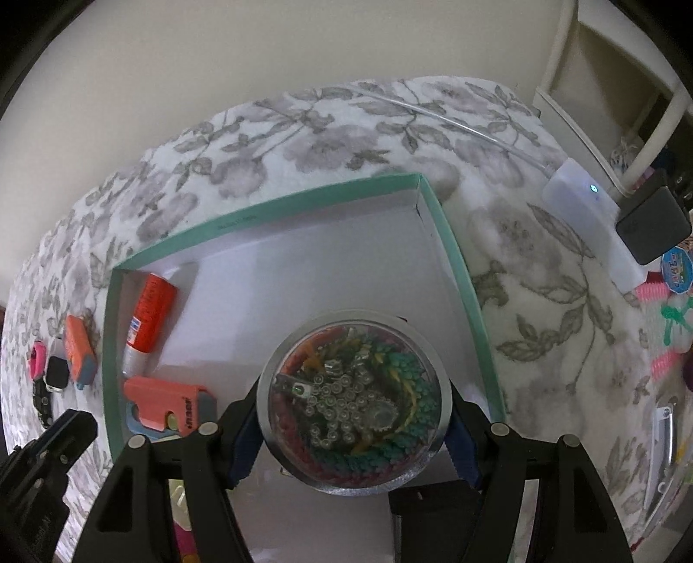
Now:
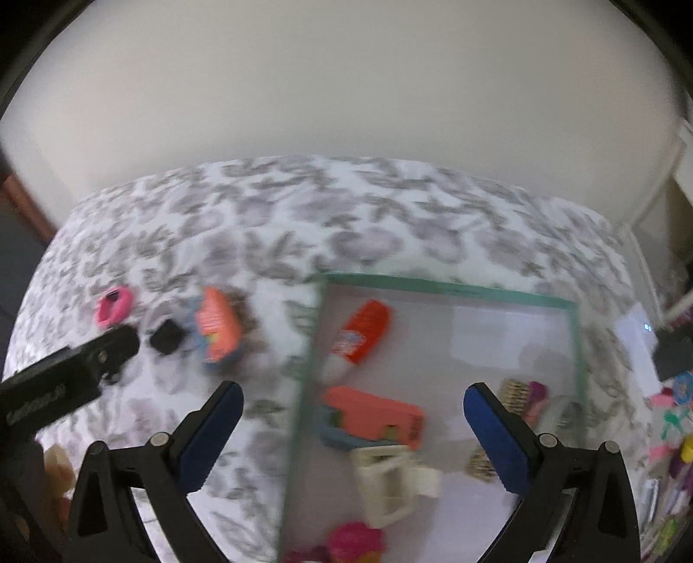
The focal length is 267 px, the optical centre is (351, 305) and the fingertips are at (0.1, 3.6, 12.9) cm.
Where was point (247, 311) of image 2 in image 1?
[94, 326]
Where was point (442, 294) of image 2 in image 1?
[213, 238]
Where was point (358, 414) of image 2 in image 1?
[144, 404]
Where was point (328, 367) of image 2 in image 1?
[127, 360]
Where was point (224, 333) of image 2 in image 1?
[76, 353]
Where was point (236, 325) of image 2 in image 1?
[86, 343]
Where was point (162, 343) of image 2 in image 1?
[54, 379]
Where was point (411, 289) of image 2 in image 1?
[181, 247]
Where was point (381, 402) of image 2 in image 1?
[160, 386]
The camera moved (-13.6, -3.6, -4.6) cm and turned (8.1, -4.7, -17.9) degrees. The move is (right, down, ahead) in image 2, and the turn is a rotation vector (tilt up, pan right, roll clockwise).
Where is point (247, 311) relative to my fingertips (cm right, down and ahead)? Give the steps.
Same point in image 1: (94, 326)
Lens distortion: too large to triangulate
Depth ≈ 23.1 cm
Right of the camera ≈ -9.5 cm
Down from the camera ≈ 0.6 cm
From the fingertips = (right, down, depth) - fingertips = (-9.5, 0.6, 23.1) - (0.1, 3.6, 12.9) = (-9.6, -3.0, 10.2) cm
Between the fingers? no
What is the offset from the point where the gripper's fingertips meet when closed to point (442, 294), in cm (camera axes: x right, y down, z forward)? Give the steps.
Same point in image 1: (213, 238)
Lens distortion: too large to triangulate
Depth ≈ 21.3 cm
Right of the camera ≈ 7.5 cm
Down from the camera ≈ -0.9 cm
From the fingertips = (right, down, depth) - fingertips = (7.5, -0.9, 21.3) - (0.1, 3.6, 12.9) = (7.4, -4.5, 8.4) cm
Between the fingers? no
